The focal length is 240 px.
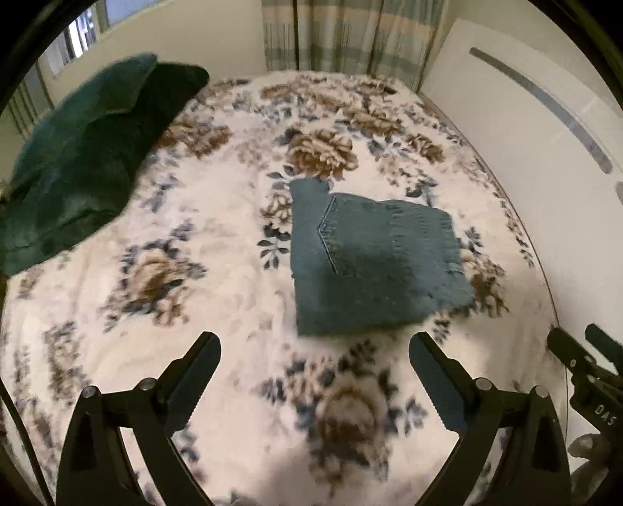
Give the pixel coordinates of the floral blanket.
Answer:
[194, 272]

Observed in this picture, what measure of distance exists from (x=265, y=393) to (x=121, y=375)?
0.277 m

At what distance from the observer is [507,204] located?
1.682ft

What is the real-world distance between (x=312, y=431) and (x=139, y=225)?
0.531 metres

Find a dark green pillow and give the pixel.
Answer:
(85,155)

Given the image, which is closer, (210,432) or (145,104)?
(210,432)

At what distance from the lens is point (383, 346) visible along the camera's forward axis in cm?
34.5

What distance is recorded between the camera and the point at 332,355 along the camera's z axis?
33.9 cm

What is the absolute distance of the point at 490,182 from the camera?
561 millimetres

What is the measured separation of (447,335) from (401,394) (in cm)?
13.3

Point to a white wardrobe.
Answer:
(545,136)

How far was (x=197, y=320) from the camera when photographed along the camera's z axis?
356mm

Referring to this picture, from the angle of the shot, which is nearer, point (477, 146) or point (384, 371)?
point (384, 371)

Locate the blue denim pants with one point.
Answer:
(370, 260)

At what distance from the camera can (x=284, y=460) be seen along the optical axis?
10.27 inches

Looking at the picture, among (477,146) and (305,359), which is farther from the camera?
(477,146)

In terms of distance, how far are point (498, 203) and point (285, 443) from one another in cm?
76.1

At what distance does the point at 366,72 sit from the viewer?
0.846 metres

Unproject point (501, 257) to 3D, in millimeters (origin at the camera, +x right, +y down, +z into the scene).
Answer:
(449, -15, 432)

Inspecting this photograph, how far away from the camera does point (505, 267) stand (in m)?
0.418

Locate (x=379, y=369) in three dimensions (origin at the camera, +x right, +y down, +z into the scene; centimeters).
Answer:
(10.4, 16.2, 33.1)
